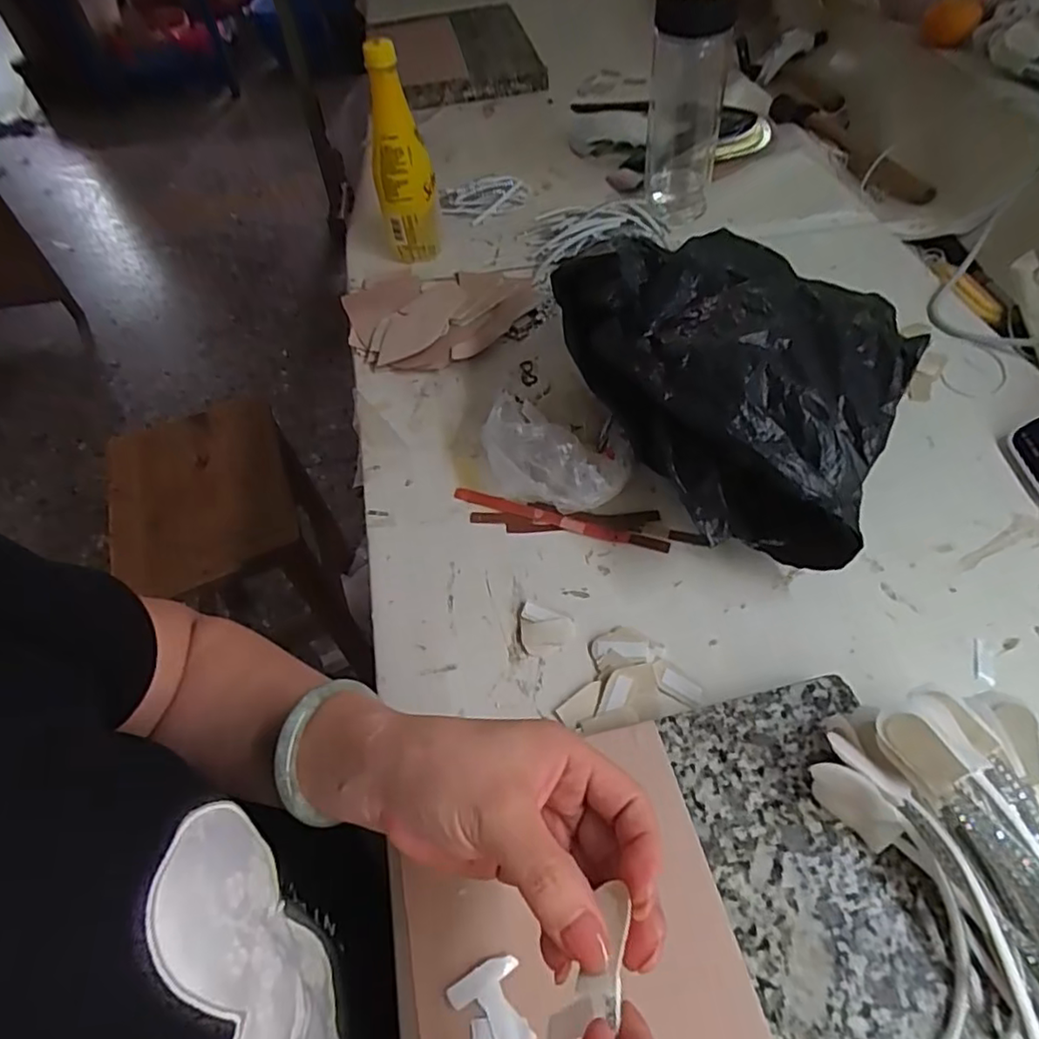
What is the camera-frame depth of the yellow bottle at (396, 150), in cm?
66.2
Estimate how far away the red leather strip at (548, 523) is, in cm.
49.9
